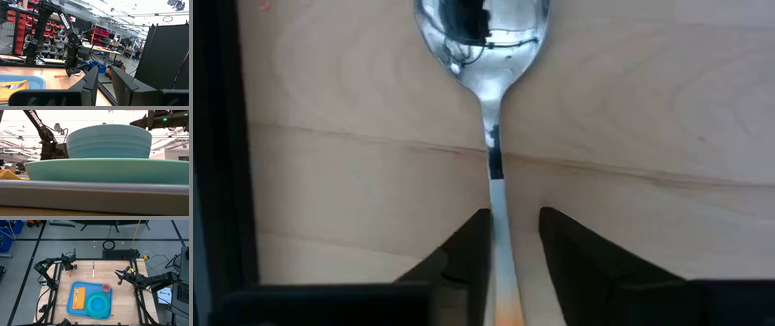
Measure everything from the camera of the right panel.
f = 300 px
[INFO] fingertips to the thin shaft located at (496, 194): Left 0.7 cm; up 1.3 cm; back 0.8 cm.
[INFO] the silver bowl located at (483, 33) z-depth: 8.2 cm.
[INFO] the silver bowl located at (483, 33) left-right offset: Left 1.1 cm.
